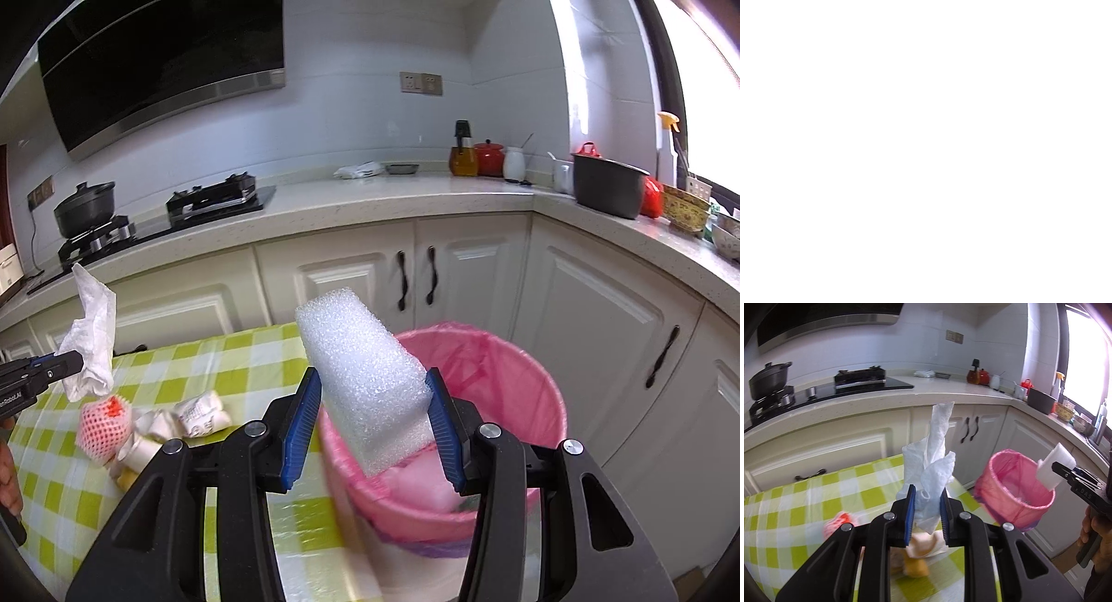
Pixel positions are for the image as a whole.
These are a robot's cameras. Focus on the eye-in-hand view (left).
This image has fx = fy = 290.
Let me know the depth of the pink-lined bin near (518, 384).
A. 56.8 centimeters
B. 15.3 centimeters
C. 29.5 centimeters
C.
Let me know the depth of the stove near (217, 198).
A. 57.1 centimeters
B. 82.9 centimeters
A.
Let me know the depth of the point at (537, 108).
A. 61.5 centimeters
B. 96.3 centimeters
A.
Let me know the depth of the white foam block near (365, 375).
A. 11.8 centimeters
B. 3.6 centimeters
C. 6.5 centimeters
A.
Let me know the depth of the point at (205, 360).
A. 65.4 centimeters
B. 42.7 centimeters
B.
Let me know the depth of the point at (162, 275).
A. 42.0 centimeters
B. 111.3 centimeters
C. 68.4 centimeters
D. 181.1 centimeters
A.
